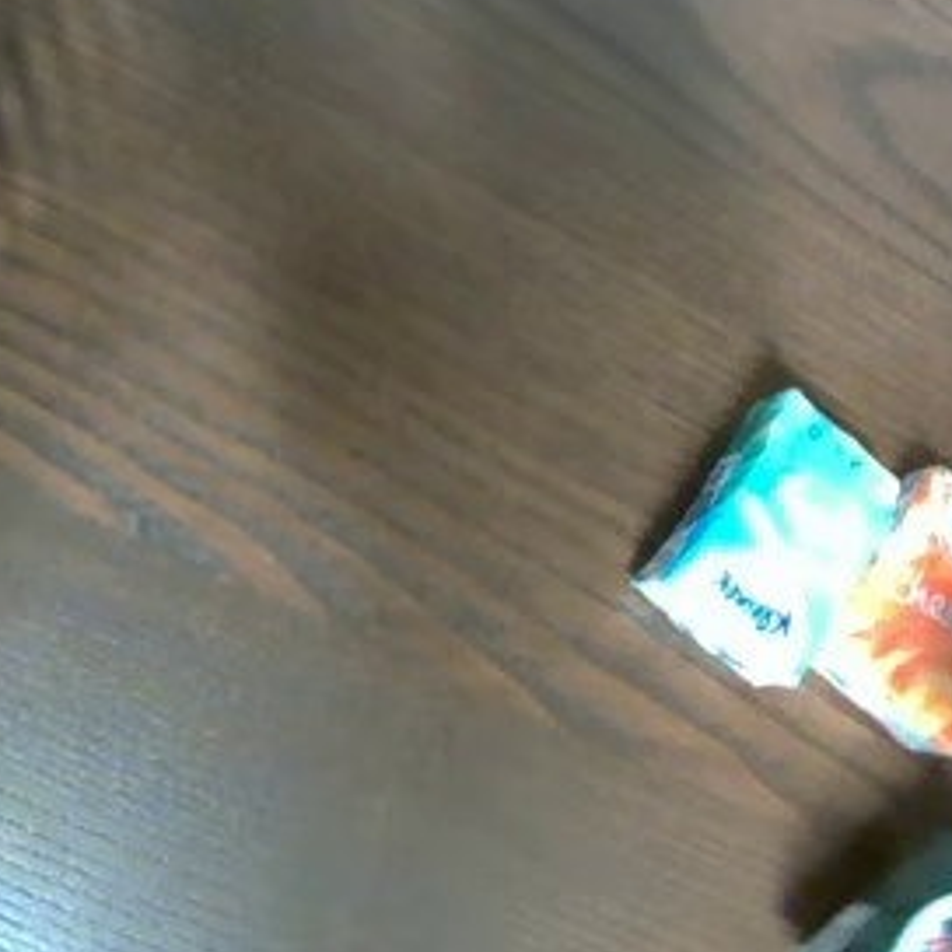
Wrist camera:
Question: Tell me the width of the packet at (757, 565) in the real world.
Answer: Looks like 50 millimetres.

